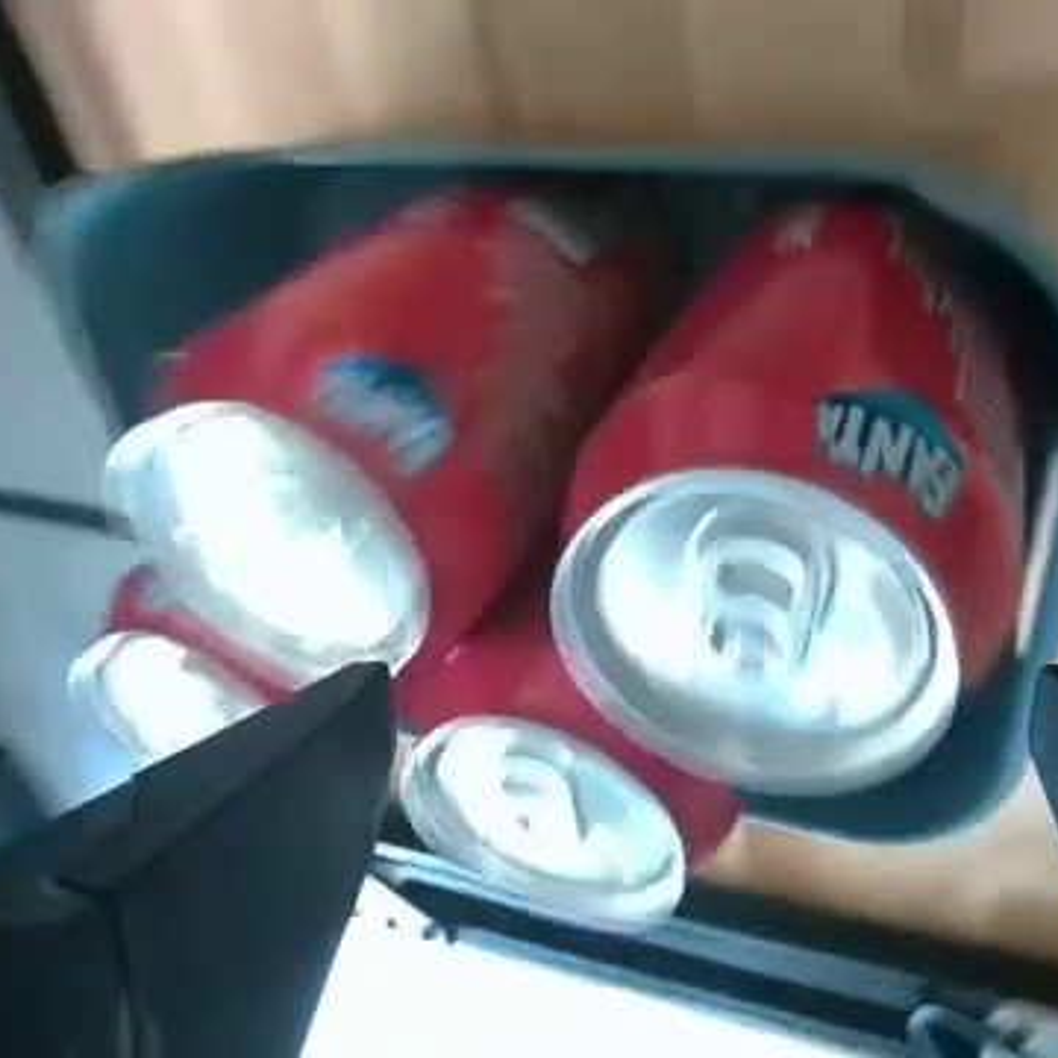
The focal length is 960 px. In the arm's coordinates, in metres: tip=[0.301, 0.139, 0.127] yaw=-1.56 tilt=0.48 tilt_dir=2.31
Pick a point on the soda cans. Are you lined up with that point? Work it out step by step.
Soda cans: pixel (756, 636)
Going straight down, the gripper lands at: (765, 596)
Error right in the image ~ 0.000 m
Error up in the image ~ -0.007 m
Image right, in the arm's axes = (cos(yaw), sin(yaw)) = (cos(-1.56), sin(-1.56)) = (0.011, -1.000)
Image up, in the arm's axes = (-sin(yaw), cos(yaw)) = (1.000, 0.011)
Move = error right * image right + error up * image up = 0.000 * (0.011, -1.000) + (-0.007) * (1.000, 0.011) = (-0.007, 0.000) m
Goal = tip + move = (0.301, 0.139) + (-0.007, 0.000) = (0.294, 0.139) m
Distance to move = sqrt((-0.007)**2 + 0.000**2) = 0.007 m
Lined up (within 0.02 m)? 0.007 < 0.02, so yes
